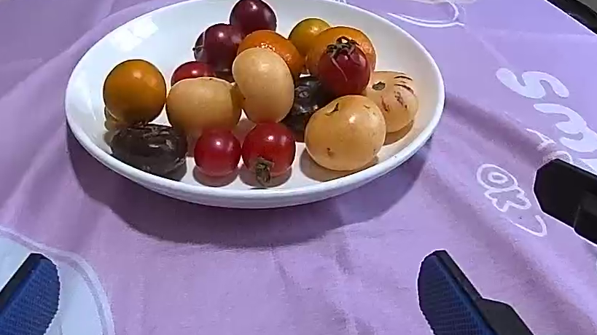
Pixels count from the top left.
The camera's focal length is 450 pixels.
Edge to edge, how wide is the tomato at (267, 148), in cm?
about 3.1 centimeters
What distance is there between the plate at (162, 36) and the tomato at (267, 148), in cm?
about 18.1 centimeters
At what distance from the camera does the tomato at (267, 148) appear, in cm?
about 23.8 centimeters
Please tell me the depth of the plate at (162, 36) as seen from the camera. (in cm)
about 37.3 centimeters
